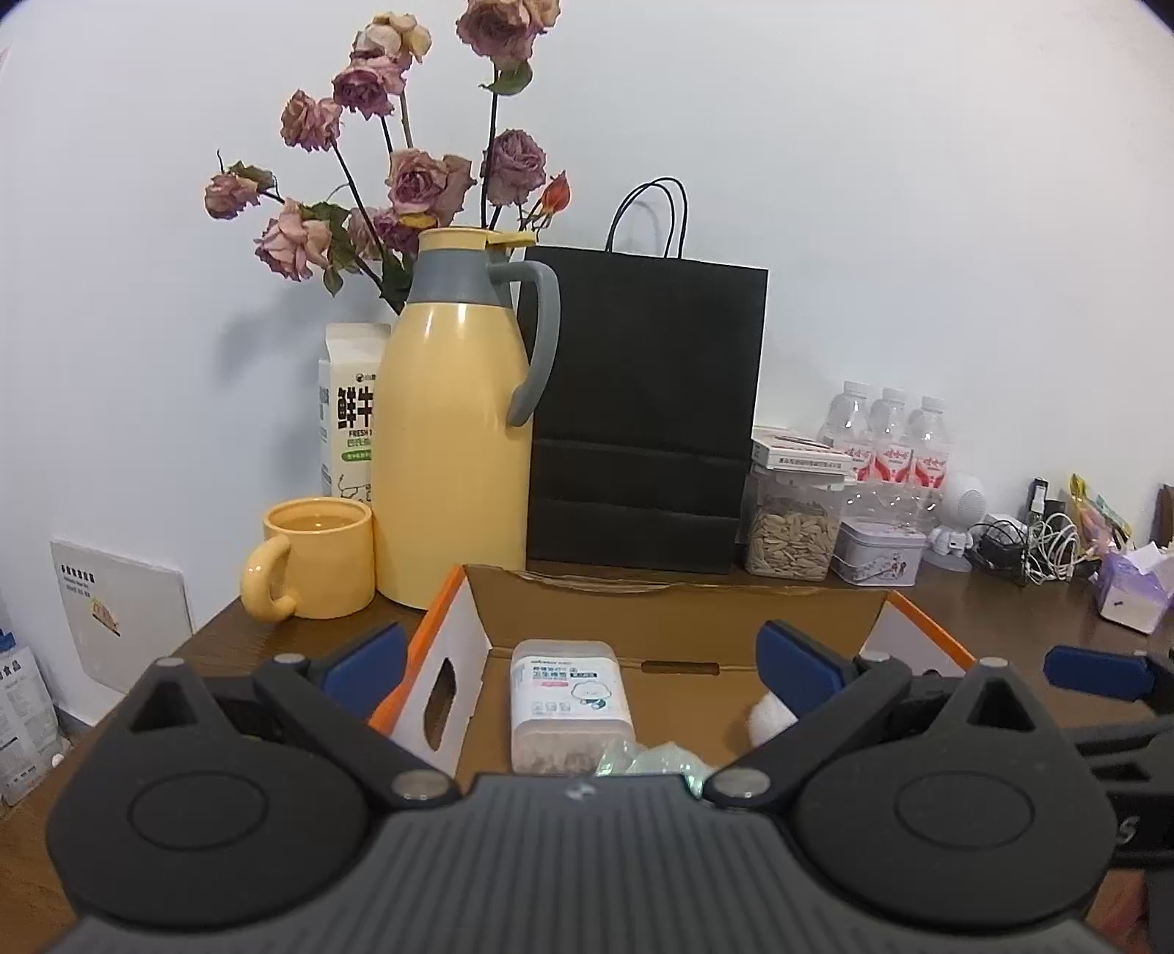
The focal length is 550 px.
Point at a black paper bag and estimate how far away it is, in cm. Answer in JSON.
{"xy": [646, 409], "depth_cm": 55.4}
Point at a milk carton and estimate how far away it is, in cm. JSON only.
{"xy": [352, 359], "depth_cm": 47.8}
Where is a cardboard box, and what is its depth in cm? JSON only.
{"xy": [682, 641], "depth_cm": 38.4}
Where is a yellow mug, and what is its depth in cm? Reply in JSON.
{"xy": [315, 558], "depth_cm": 38.9}
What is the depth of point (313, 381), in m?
0.657
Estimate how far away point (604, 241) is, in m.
0.611
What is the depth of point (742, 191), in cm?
59.1
